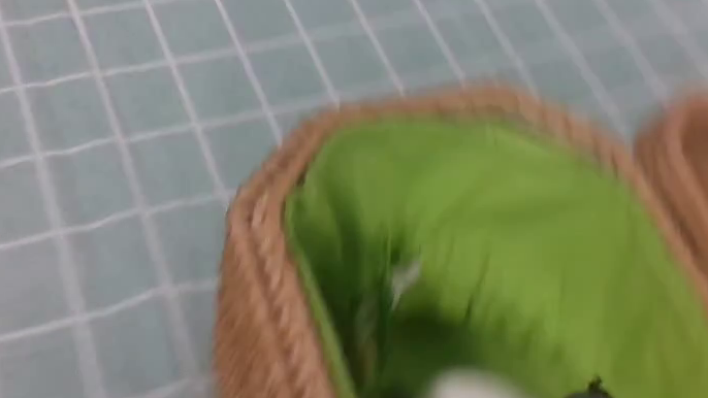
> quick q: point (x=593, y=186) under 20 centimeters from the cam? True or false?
False
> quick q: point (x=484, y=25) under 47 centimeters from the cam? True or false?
False
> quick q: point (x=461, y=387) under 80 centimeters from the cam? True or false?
True
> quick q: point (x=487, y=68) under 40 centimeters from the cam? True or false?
False
